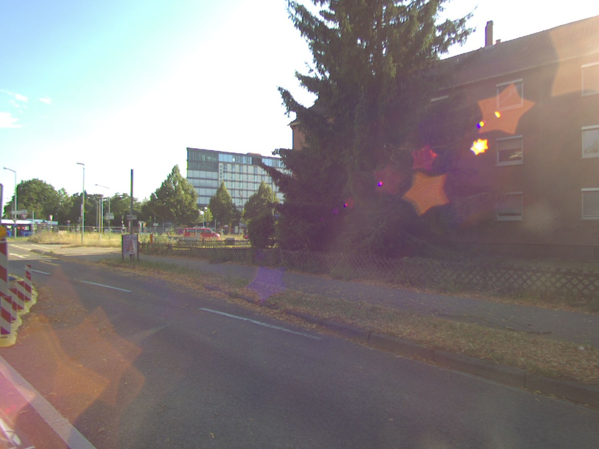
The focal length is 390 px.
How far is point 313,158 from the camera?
16.1 meters

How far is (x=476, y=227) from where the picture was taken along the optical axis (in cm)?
1503

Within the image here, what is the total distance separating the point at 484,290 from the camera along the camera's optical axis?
335 inches

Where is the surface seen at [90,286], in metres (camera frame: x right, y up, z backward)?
(-5.66, -1.64, -10.55)

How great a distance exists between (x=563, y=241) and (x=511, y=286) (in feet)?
40.7

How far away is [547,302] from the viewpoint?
751 cm

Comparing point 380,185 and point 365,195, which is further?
point 365,195

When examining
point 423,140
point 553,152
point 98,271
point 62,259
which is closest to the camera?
point 98,271

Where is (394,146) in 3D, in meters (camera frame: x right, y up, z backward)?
(4.23, 3.39, -17.23)

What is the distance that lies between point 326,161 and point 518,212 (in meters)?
10.6

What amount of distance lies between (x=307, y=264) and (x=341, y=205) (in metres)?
3.47

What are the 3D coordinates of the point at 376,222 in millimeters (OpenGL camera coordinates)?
(2776, 77, -13978)

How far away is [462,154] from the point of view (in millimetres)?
12909

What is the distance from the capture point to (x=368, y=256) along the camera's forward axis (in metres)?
12.4

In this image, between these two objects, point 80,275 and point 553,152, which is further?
point 553,152

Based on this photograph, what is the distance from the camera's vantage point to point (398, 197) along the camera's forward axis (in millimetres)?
14634

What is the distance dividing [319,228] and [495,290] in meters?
6.64

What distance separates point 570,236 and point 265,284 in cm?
1525

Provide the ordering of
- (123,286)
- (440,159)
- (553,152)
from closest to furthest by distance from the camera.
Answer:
(123,286) → (440,159) → (553,152)

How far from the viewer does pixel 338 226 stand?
1498 centimetres

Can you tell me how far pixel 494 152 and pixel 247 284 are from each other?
615 inches

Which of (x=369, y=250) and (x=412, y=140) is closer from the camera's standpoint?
(x=369, y=250)

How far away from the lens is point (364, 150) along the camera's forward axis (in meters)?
14.0
